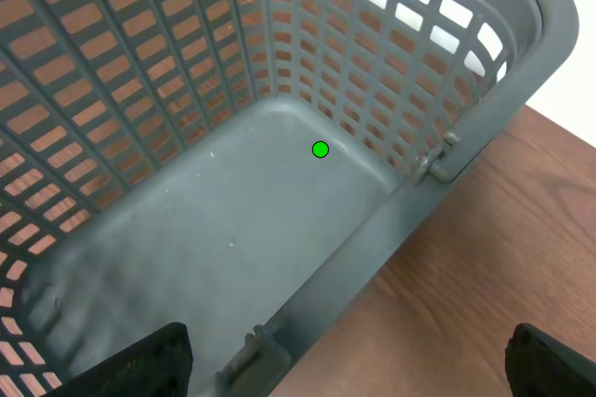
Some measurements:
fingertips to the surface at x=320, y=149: 15.0 inches
